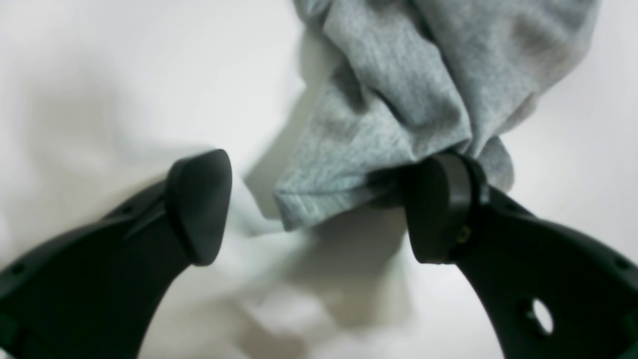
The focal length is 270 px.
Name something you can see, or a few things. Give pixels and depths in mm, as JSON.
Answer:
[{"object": "T-shirt", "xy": [398, 90], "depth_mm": 92}]

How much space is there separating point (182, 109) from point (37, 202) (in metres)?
0.082

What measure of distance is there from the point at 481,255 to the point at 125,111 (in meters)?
0.161

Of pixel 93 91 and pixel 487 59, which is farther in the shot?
pixel 93 91

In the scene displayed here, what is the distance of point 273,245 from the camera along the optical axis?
0.124 meters

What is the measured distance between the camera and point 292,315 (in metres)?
0.121

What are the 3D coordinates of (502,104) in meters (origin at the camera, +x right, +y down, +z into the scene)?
(0.061, -0.026, 0.092)

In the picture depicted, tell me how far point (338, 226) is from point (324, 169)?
0.044 metres

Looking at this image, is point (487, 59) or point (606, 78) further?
point (606, 78)

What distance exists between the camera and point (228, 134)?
0.130 metres

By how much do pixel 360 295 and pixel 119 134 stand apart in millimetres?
138

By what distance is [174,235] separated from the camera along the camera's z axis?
0.076 m

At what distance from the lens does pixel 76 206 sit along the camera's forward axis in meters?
0.127

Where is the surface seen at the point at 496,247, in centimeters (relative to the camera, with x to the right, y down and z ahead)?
(4.4, 1.7, 6.9)

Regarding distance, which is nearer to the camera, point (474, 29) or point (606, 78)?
point (474, 29)

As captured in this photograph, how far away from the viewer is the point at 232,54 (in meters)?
0.134

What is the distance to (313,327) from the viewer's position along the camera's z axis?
0.394 feet

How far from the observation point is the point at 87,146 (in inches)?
5.12
